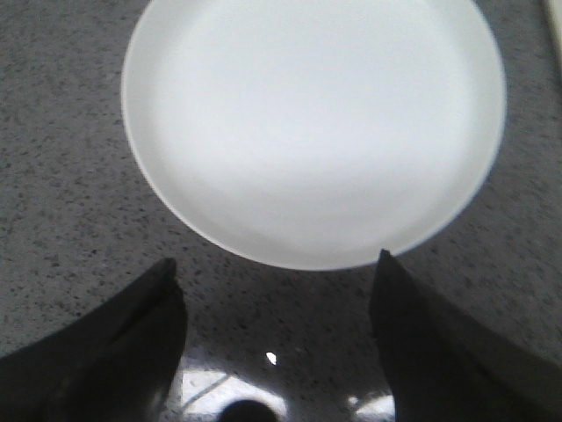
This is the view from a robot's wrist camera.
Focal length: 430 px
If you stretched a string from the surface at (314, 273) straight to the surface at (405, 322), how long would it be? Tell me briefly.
Best guess: 0.113 m.
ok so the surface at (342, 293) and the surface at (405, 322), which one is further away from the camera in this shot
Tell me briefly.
The surface at (342, 293) is further.
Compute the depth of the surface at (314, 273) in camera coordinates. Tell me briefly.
It's roughly 0.207 m from the lens.
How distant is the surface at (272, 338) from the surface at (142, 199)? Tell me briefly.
Best guess: 0.097 m.
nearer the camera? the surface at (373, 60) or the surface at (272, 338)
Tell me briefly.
The surface at (272, 338) is nearer.
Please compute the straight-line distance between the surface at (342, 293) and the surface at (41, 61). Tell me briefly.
About 0.215 m apart.
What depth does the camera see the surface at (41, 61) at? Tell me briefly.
0.254 m, roughly.
